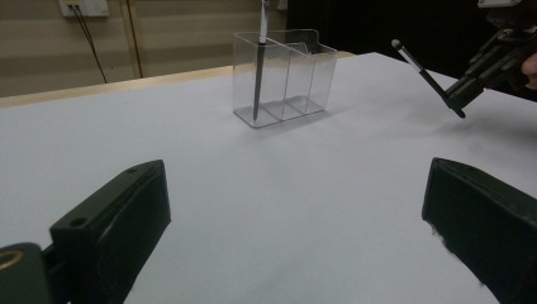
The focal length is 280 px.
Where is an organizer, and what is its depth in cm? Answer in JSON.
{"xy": [299, 60], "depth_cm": 32.2}
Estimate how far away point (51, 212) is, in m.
0.21
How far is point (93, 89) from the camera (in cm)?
44.8
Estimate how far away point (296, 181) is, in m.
0.27
